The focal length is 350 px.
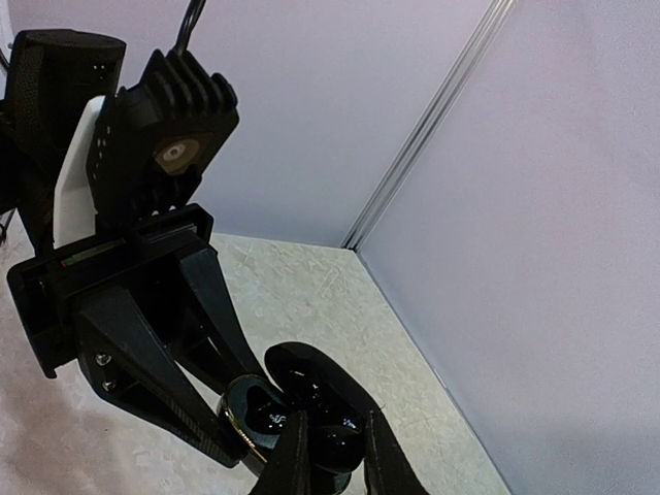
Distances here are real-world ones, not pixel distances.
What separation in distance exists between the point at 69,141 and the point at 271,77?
456mm

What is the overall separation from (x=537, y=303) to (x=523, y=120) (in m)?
0.323

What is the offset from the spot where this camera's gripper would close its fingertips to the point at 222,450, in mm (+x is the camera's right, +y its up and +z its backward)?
(-38, -16, -8)

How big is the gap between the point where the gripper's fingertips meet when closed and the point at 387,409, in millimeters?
446

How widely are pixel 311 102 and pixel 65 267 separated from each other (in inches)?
22.04

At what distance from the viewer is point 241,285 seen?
0.556 metres

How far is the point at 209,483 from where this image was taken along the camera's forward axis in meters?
0.289

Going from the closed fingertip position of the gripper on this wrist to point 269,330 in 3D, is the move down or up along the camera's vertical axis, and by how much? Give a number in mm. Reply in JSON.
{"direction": "down", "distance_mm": 73}

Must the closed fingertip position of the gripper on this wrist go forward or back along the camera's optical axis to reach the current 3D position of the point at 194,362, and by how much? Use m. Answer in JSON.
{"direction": "forward", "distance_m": 0.058}

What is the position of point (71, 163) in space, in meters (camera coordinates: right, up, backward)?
(-0.086, 0.027, -0.092)

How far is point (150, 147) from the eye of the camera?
0.257 feet

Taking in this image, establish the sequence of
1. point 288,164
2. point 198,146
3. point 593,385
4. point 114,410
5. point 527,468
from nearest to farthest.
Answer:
point 198,146 → point 114,410 → point 593,385 → point 527,468 → point 288,164

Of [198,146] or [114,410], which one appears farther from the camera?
[114,410]

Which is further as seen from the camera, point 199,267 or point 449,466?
point 449,466

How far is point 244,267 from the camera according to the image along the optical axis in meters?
0.595

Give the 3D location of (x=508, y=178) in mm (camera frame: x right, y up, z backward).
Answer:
(313, 119, -560)

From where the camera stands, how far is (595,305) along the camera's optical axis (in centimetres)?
41.4

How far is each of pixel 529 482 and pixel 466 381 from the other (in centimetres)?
22.4

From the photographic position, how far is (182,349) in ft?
0.501

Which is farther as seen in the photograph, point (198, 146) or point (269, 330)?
point (269, 330)

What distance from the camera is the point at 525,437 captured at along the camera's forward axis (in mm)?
459

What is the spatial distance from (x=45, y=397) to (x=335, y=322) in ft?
1.494

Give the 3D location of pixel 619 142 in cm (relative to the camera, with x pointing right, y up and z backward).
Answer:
(44.1, 15.9, -39.8)

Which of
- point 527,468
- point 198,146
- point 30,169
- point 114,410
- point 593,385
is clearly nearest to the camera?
point 198,146

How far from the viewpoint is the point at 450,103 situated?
67.8cm

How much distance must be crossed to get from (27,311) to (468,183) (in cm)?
66.9

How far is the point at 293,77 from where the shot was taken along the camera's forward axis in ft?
1.793
